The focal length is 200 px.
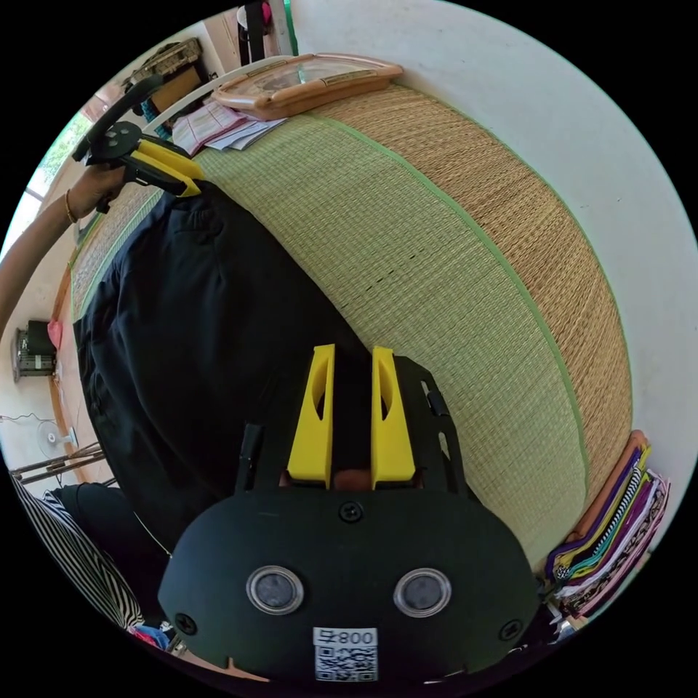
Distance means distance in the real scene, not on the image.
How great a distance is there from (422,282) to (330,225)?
12.9 centimetres

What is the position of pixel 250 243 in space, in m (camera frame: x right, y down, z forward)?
(-0.122, -0.137, 0.211)

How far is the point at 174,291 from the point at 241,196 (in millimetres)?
167

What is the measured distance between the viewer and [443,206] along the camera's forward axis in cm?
20.9

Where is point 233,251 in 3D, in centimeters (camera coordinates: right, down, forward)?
(-14.5, -12.8, 21.0)

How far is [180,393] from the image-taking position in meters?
0.207

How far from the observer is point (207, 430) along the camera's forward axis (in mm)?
210

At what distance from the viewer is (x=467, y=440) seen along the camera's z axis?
0.208 metres

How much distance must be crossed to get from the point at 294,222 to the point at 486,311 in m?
0.258

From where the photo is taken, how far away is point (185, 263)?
0.689ft

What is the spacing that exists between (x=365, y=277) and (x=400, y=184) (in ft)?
0.502

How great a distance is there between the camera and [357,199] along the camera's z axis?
212mm

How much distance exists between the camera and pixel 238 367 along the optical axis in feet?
0.693

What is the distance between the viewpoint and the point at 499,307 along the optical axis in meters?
0.207

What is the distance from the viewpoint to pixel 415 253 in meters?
0.210

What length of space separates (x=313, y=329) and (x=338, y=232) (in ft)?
0.394

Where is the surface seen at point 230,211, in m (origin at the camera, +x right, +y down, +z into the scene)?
(-0.164, -0.197, 0.209)

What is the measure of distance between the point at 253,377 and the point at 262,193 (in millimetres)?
254
